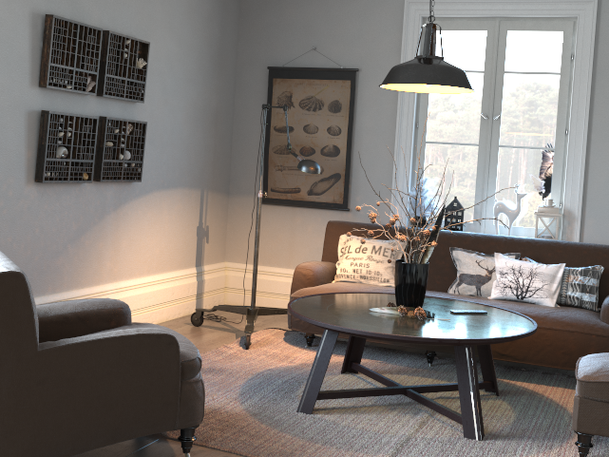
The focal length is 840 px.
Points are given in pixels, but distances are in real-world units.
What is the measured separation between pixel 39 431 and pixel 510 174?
4217 millimetres

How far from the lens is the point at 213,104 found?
675 centimetres

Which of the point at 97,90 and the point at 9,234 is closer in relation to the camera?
the point at 9,234

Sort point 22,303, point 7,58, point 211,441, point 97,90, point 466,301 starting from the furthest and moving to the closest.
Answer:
point 97,90 > point 466,301 > point 7,58 > point 211,441 > point 22,303

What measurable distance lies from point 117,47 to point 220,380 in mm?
2229

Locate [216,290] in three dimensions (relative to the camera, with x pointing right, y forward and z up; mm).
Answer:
(-728, 7010, -508)

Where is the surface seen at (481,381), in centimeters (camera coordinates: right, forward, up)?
(98, 469, -85)

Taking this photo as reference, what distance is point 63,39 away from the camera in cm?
491

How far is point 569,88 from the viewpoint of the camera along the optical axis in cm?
613

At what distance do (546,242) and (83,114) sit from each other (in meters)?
3.13

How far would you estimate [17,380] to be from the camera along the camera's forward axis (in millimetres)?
3069

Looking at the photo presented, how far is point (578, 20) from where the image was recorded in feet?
19.7

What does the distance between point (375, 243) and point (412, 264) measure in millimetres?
1532

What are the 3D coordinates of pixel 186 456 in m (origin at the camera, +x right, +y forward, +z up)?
(-0.48, 3.49, -0.93)

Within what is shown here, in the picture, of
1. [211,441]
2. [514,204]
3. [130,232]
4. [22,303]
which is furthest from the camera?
[514,204]

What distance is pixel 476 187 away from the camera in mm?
6406

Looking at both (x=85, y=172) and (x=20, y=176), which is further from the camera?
(x=85, y=172)

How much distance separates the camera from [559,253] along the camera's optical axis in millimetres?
5573

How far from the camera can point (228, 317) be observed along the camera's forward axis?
6583mm

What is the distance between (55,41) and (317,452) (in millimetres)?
2768

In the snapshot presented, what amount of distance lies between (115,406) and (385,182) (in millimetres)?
3792

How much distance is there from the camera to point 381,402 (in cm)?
446
